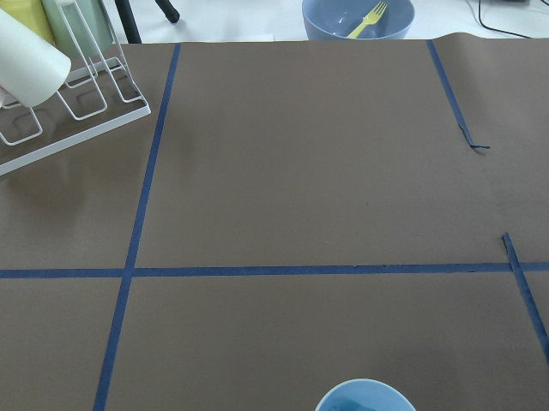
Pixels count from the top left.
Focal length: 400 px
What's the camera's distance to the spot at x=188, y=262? ~42 cm.
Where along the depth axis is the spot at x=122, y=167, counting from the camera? ~49 cm.
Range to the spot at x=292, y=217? ~45 cm.
